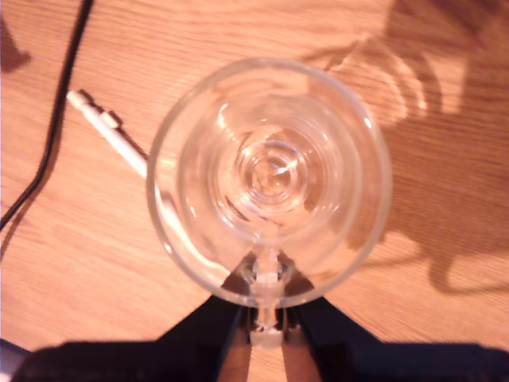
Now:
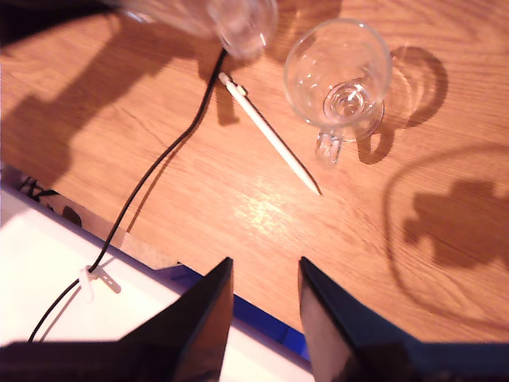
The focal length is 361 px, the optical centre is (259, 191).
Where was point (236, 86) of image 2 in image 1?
[101, 112]
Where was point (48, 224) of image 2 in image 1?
out of view
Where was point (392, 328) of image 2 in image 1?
on the gripper
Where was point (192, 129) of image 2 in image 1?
[40, 179]
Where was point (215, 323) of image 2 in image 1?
on the gripper
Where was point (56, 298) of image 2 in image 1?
out of view
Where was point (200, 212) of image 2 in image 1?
[77, 300]
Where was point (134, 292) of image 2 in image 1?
out of view
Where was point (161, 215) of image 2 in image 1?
[21, 305]
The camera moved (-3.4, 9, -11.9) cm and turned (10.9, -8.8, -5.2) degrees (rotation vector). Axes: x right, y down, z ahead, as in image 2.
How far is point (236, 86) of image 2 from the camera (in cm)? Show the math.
Match in image 1: (101, 112)
Lens distortion: small
Without the rotation = (101, 112) rotated by (-10.9, 8.8, 5.2) degrees = (171, 174)
Parallax in y = 174 - 86 = 88 px
Pixels from centre = 174 - 191 = -17 px
Depth = (focal length · move down - pixels from centre · move ahead) / parallax = (361 · 9 - (-17) · (-11.9)) / 88 = (3249 - 202.3) / 88 = 3046.7 / 88 = 34.6 cm
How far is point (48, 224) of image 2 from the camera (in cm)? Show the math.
Match in image 1: out of view, so can't triangulate
Estimated depth ≈ 43.2 cm
